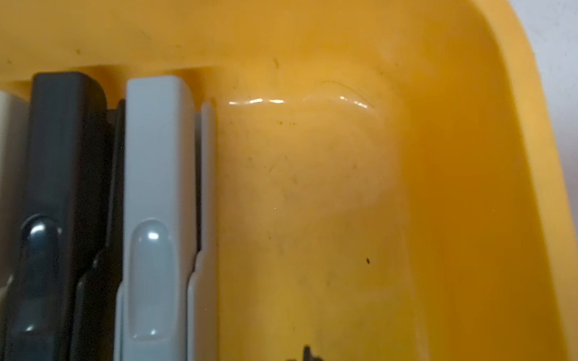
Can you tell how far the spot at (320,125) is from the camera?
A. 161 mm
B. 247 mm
A.
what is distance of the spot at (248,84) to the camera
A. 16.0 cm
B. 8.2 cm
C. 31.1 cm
A.
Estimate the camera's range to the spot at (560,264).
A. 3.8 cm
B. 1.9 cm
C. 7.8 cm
C.
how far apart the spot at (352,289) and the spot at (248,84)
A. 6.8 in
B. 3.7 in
B.
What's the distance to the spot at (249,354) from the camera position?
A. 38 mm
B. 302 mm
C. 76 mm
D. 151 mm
D.
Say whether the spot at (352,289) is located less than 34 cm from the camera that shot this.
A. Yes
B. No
A.
